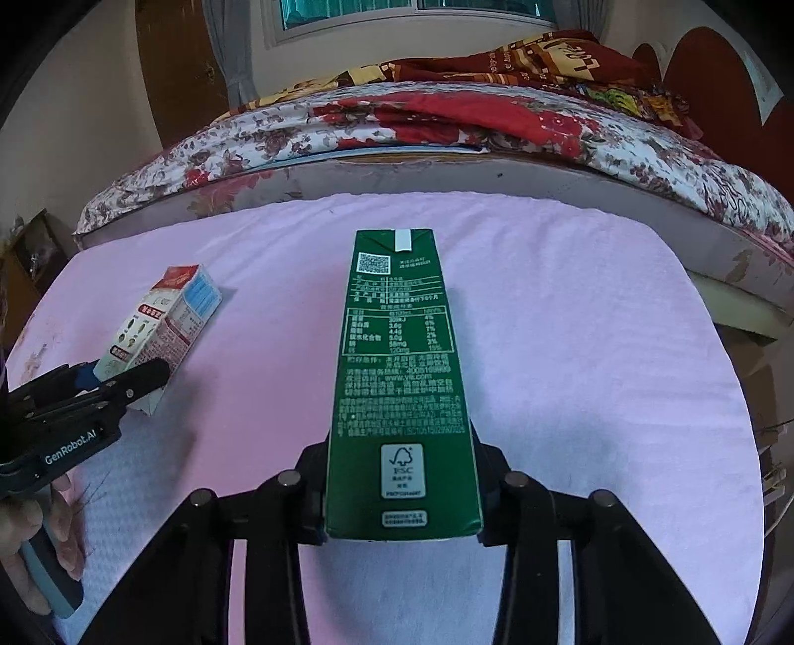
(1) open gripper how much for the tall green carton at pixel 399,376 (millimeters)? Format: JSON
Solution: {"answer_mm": 36}
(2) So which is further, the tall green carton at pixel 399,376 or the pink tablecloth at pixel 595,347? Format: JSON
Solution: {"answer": "pink tablecloth"}
